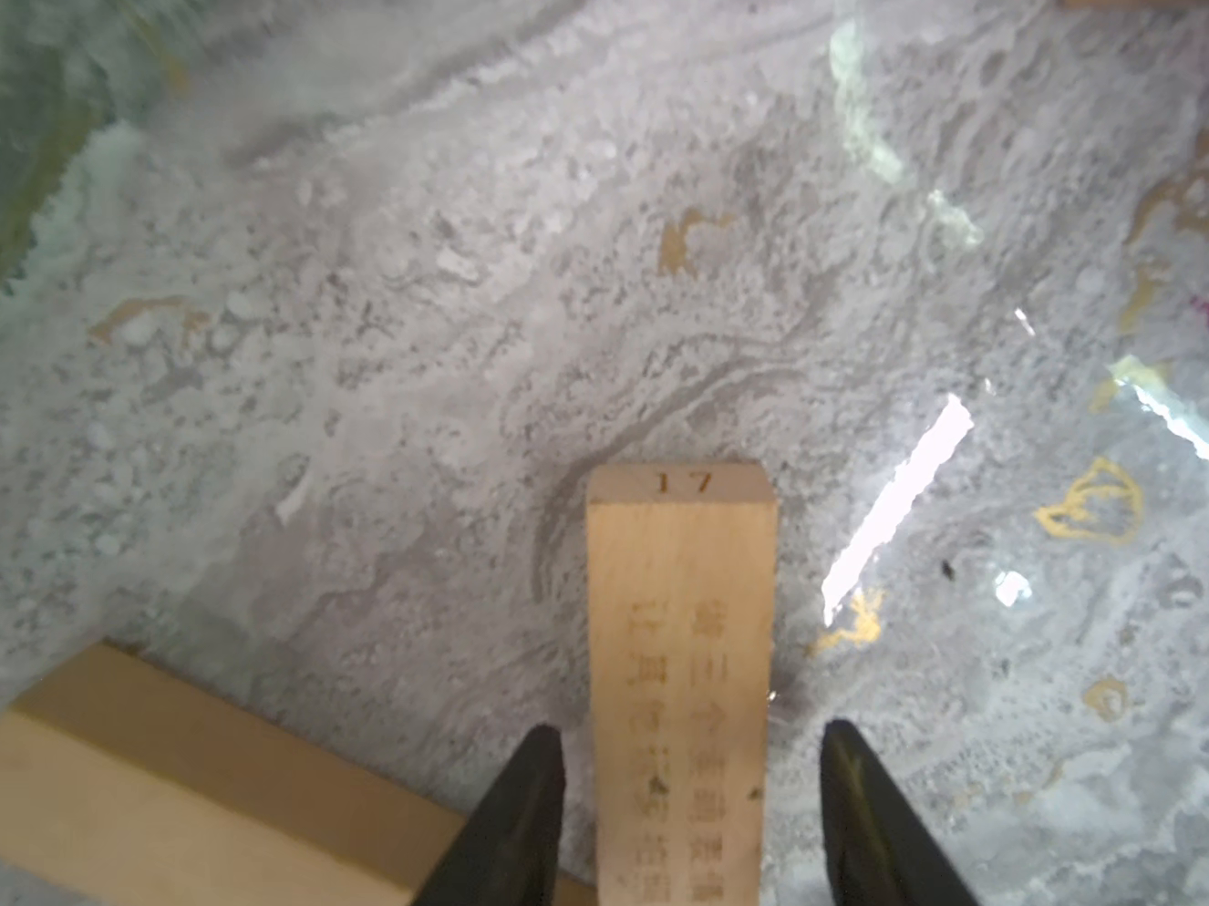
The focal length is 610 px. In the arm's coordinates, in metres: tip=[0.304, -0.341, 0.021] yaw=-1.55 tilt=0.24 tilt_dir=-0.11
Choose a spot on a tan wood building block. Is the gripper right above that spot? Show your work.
Tan wood building block: pixel (678, 524)
Where the gripper would land: (693, 750)
Gap right in the image ≈ -0.001 m
Gap up in the image ≈ 0.038 m
Image right, in the arm's axes = (cos(yaw), sin(yaw)) = (cos(-1.55), sin(-1.55)) = (0.021, -1.000)
Image up, in the arm's axes = (-sin(yaw), cos(yaw)) = (1.000, 0.021)
Move = gap right · image right + gap up · image up = -0.001 · (0.021, -1.000) + 0.038 · (1.000, 0.021) = (0.038, 0.002) m
New position = tip + move = (0.304, -0.341) + (0.038, 0.002) = (0.342, -0.339) m
Length of the move = √(0.038² + 0.002²) = 0.038 m
Lined up (within 0.02 m)? 0.038 ≥ 0.02, so no
